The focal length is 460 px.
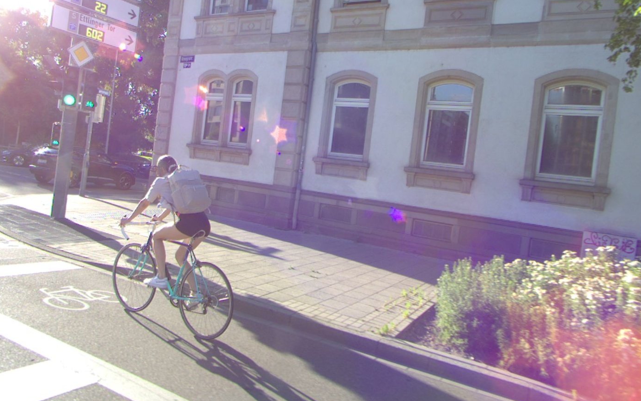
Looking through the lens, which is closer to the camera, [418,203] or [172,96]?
[418,203]

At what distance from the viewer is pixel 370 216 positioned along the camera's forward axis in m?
10.7

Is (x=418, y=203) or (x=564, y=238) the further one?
(x=418, y=203)

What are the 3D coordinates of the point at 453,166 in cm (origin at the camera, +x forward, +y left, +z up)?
(1000, -291, 73)

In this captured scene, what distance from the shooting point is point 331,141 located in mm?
11503

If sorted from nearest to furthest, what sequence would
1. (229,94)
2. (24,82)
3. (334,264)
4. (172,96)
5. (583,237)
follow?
(334,264), (583,237), (229,94), (172,96), (24,82)

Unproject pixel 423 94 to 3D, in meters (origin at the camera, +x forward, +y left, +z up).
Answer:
(10.10, -2.30, 2.27)

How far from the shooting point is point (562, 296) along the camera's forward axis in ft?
15.1

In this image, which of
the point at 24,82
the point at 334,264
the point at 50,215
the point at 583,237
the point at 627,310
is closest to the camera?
the point at 627,310

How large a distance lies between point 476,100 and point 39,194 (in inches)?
517

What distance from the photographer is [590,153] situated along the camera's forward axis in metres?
8.72

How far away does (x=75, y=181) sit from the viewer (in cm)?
1760

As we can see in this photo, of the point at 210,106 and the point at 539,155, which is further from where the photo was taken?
the point at 210,106

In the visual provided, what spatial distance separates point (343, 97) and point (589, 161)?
554 cm

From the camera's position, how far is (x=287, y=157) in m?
11.6

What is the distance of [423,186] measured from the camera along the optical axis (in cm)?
1012

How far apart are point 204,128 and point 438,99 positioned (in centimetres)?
687

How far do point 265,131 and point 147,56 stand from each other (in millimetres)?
20343

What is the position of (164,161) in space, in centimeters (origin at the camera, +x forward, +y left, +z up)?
(1380, 477, 117)

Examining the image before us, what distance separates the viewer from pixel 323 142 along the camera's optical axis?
37.3ft

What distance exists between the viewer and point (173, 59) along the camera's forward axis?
13.7 metres

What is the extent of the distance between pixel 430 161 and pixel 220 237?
7.05 metres

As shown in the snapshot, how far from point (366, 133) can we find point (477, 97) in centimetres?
262
